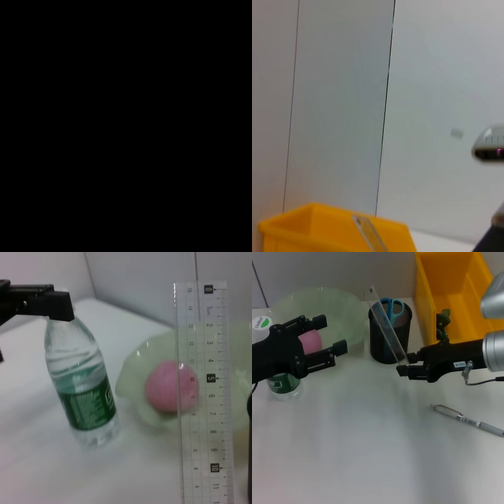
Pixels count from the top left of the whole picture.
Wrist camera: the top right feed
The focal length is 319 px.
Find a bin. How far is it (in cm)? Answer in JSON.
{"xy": [335, 231], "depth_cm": 56.0}
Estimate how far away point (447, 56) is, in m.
0.812
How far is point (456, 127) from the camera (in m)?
0.808
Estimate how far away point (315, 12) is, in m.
0.548
